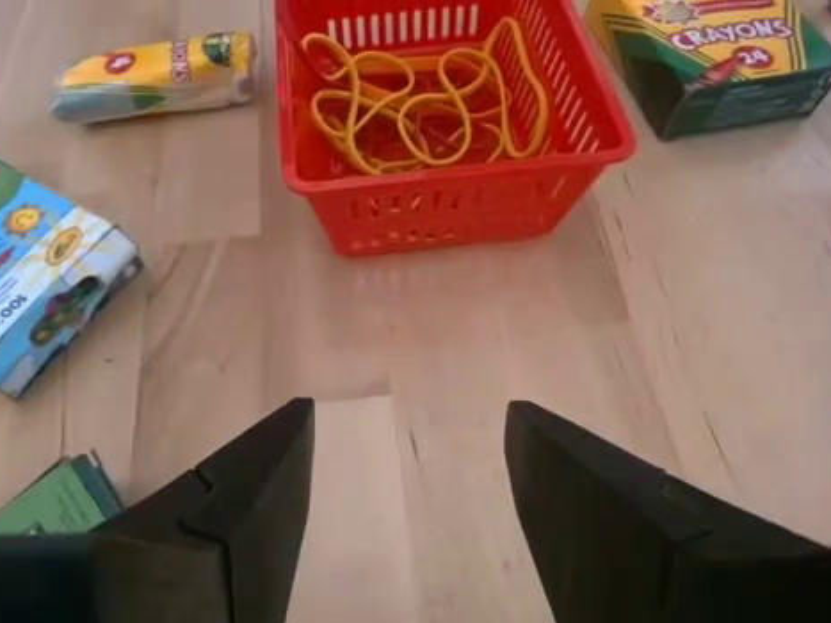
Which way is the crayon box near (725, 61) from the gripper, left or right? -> For the crayon box near (725, 61), it's right.
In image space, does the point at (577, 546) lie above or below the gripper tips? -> In the frame, the point at (577, 546) is below the gripper tips.
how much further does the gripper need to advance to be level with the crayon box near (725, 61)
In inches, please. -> Around 6.9 inches forward.
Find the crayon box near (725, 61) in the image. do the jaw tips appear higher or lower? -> The jaw tips are lower in the image.
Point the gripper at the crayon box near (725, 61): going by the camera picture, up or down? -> Nudge it up.
